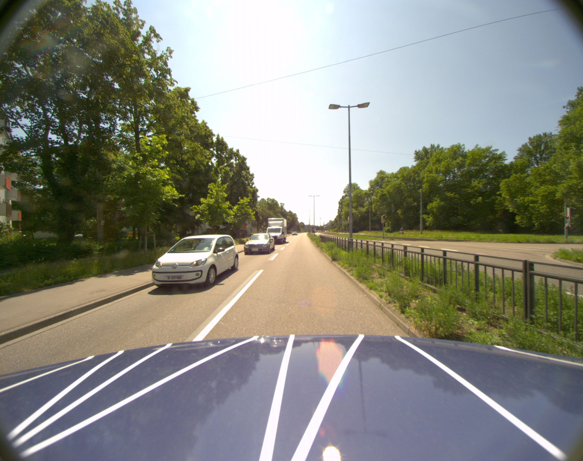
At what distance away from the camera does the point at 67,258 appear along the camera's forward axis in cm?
1026

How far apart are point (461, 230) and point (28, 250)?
64.0 metres

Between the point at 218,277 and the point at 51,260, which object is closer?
the point at 218,277

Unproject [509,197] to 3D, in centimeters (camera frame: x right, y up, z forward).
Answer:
(3838, 617, 3630)

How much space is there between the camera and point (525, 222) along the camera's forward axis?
38.6 meters

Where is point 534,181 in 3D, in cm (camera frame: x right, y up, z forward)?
(4229, 886, 3573)

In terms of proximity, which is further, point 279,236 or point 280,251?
point 279,236

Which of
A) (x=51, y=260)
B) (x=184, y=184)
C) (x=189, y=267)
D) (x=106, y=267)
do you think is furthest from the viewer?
(x=184, y=184)

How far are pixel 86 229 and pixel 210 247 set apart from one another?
13.0 metres

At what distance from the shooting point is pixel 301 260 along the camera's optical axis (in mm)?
11186

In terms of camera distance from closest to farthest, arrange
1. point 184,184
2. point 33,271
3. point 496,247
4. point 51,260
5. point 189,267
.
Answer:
point 189,267 < point 33,271 < point 51,260 < point 496,247 < point 184,184

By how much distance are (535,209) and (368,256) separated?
138ft

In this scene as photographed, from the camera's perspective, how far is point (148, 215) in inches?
417

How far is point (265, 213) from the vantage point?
56505mm

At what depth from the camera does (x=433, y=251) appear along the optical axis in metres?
14.8

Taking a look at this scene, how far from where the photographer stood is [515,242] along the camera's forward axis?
19379mm

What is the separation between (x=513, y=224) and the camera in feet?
149

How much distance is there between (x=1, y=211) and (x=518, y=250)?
42.6 meters

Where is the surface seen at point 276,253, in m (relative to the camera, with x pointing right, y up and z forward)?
(-1.20, -1.53, 15.03)

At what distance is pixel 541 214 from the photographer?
36937 mm

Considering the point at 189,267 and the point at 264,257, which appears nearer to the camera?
the point at 189,267

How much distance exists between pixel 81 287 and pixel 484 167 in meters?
75.5

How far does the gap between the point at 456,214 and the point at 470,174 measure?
10.0 m
